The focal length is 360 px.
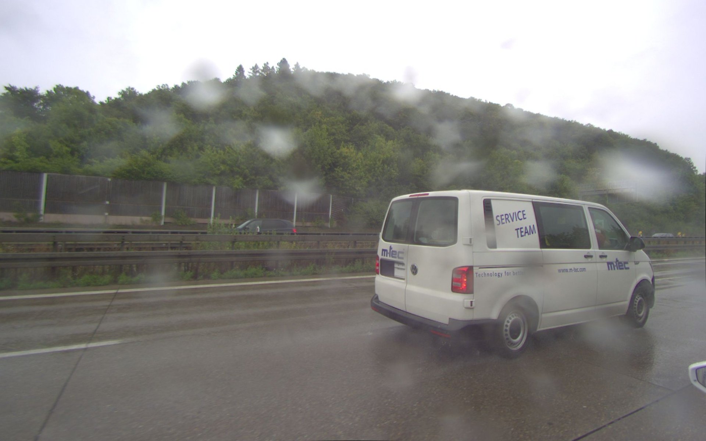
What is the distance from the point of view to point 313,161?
38213mm

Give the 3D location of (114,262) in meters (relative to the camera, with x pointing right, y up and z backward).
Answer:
(-5.93, -0.94, -8.89)

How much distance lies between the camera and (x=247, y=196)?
3486 cm

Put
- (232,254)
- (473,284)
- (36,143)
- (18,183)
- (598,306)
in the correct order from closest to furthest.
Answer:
1. (473,284)
2. (598,306)
3. (232,254)
4. (18,183)
5. (36,143)

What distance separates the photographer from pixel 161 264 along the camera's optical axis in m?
9.53

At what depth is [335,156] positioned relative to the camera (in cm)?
4087

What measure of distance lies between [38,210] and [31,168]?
9.90ft

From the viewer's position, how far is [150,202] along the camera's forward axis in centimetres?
3078

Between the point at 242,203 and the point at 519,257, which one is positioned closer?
the point at 519,257

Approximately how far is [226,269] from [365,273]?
730cm

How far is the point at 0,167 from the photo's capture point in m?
26.0

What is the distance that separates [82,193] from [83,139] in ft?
28.8

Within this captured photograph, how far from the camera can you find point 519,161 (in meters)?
58.2

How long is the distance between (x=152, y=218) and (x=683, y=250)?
3953cm

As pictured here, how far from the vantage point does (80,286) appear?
8.10m

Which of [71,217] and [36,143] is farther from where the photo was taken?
[36,143]

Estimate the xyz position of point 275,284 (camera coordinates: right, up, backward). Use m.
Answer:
(-2.32, -1.69, -10.44)

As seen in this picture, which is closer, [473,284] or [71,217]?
[473,284]

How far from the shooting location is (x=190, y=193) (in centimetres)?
3232

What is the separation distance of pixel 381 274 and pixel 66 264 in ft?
28.9

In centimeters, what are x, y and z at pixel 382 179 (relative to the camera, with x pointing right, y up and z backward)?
(342, 530, -4587)

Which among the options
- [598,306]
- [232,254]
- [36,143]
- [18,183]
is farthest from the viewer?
[36,143]

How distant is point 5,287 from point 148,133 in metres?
36.4
